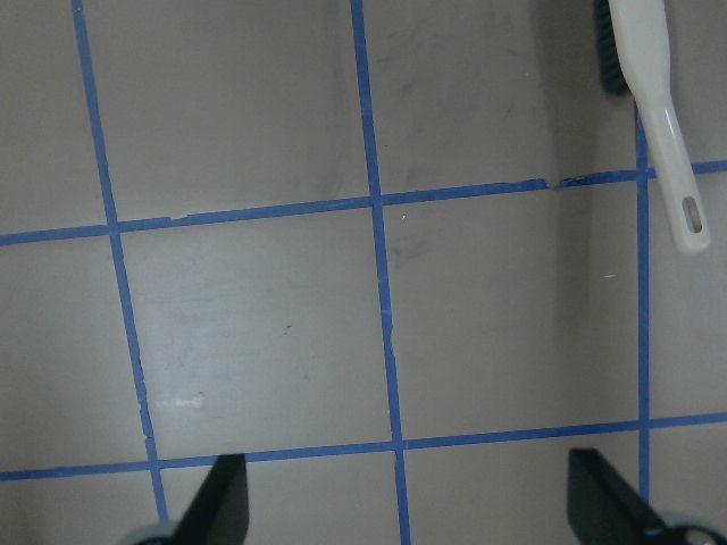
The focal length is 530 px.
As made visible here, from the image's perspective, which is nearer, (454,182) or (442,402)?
(454,182)

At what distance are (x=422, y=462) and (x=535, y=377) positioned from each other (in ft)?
0.460

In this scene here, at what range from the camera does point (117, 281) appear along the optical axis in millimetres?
495

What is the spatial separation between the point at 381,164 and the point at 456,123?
75 mm

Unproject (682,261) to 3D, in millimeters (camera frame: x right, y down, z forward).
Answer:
(288, -7, 483)

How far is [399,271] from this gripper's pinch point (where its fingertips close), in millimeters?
335

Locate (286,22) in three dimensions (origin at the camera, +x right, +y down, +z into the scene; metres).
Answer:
(-0.072, -0.214, 0.453)

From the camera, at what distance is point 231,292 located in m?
0.496

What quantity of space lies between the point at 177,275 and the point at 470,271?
0.274 meters

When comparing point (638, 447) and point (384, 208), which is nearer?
point (384, 208)

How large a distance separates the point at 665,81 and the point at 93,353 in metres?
0.555

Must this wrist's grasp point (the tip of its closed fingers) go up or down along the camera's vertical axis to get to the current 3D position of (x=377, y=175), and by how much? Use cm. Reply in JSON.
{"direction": "up", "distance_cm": 14.5}

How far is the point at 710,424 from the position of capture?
51.0cm

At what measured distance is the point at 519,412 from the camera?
1.677 feet

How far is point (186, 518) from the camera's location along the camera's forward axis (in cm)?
11.2

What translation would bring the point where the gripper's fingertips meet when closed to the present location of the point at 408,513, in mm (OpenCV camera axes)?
(28, 188, 373)

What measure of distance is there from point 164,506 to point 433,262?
1.216ft

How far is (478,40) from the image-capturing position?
45.3cm

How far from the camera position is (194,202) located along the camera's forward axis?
0.481 m

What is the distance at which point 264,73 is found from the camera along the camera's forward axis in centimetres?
46.1

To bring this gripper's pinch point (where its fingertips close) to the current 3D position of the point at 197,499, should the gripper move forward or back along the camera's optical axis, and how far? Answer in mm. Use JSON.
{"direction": "back", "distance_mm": 40}

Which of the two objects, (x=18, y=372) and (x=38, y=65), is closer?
(x=38, y=65)

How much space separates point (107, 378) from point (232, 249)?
0.182m

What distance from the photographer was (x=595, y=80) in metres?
0.457

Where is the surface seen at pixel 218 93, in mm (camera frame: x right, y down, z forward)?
(-134, -155, 464)
